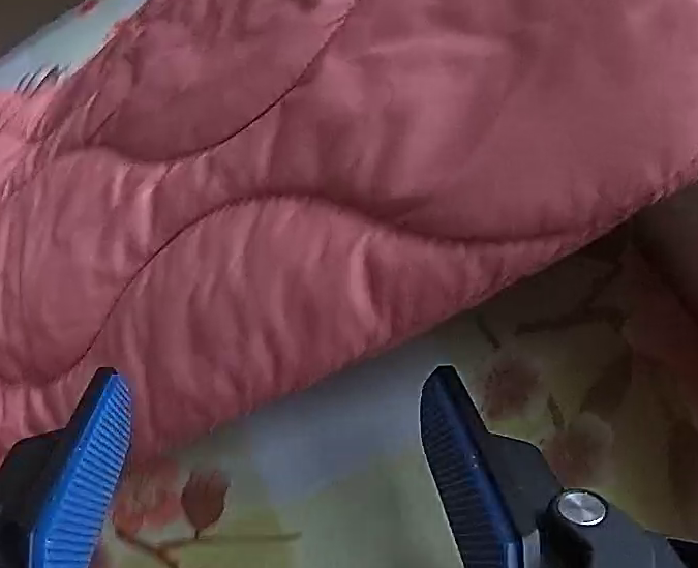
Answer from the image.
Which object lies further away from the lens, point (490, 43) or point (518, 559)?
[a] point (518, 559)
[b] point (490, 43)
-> b
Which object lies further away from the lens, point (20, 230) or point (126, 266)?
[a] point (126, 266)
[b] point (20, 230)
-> b
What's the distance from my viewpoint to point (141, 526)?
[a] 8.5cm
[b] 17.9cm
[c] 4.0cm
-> b
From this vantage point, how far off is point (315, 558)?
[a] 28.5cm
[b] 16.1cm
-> b
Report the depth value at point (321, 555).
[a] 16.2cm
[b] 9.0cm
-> a
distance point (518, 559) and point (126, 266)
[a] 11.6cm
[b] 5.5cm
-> a
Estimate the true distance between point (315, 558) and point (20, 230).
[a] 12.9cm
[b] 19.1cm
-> a
